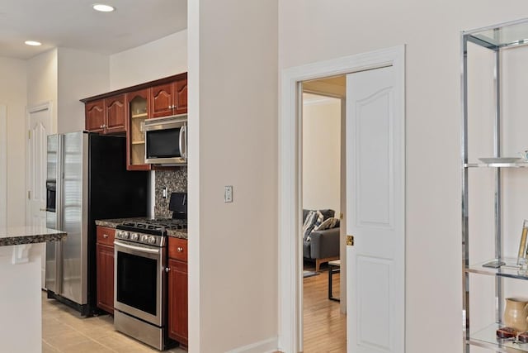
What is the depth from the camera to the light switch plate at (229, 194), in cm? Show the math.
Edge pixels: (228, 185), (228, 202)
Actual span parallel to the image plane ≈ 12.5 cm
Span in the image = 202 - 185 = 17 px
Focal length ≈ 480 px
Distance from the camera = focal length × actual span / span in the image = 480 × 12.5 / 17 = 352.9 cm
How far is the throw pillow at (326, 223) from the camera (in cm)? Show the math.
Edge pixels: (314, 227), (339, 222)
Actual span parallel to the image plane ≈ 40.0 cm
Span in the image = √((339 - 314)² + (227 - 222)²) = 25 px
Distance from the camera = focal length × actual span / span in the image = 480 × 40.0 / 25 = 768.0 cm
